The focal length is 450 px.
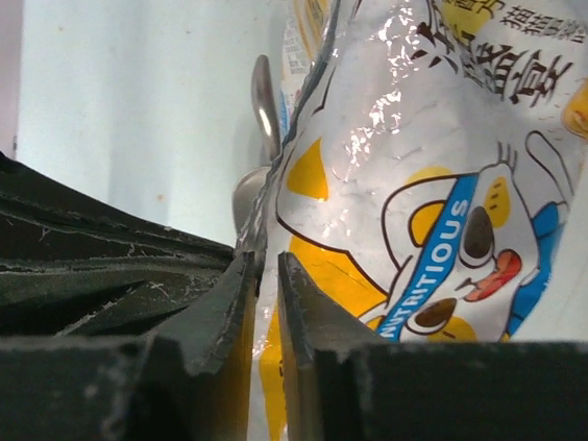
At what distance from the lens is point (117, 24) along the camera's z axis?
489 millimetres

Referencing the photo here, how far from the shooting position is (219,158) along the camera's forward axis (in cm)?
46.2

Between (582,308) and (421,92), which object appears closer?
(421,92)

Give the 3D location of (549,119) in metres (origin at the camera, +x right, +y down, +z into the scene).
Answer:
(0.121, -0.048, 0.218)

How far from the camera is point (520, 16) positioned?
6.92 inches

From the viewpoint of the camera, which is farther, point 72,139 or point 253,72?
point 72,139

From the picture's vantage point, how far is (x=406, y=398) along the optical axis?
34mm

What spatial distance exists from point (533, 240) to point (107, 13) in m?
0.493

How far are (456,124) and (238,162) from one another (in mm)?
312

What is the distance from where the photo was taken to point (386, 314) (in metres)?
0.191

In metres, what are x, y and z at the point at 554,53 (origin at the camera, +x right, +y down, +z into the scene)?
(0.110, -0.071, 0.193)

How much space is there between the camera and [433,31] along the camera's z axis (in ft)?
0.474

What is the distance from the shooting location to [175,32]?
1.506ft

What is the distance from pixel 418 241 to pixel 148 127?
1.310 feet

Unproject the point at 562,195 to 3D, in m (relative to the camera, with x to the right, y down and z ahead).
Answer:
(0.129, -0.012, 0.223)

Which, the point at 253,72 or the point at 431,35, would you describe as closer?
the point at 431,35

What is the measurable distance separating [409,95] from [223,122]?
327 mm

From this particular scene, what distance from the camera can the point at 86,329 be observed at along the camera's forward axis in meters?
0.136

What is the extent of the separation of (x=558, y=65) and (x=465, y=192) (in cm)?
7.8

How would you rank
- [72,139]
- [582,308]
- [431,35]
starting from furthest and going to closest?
[72,139], [582,308], [431,35]

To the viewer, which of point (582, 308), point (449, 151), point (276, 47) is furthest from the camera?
point (276, 47)

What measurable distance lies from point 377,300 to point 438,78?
8.7 cm

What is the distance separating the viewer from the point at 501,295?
0.218 metres
